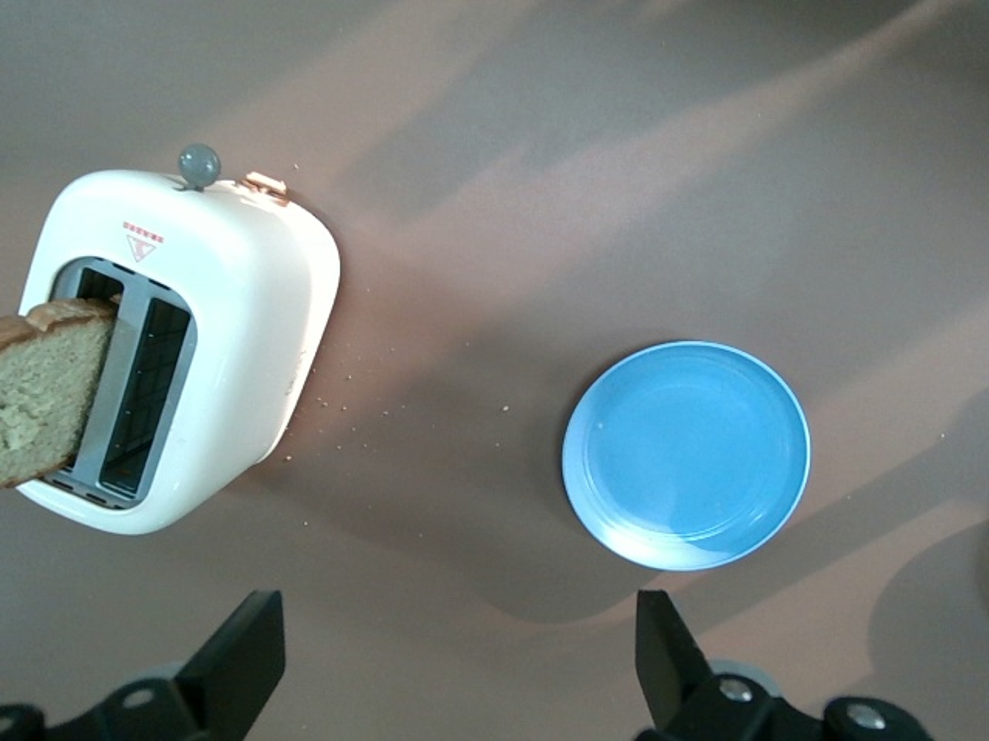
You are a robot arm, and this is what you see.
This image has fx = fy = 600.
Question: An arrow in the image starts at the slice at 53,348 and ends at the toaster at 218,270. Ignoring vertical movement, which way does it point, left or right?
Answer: right

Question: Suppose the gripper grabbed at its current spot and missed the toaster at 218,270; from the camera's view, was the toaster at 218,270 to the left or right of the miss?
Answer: left

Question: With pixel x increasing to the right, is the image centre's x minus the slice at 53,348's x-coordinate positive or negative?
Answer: positive

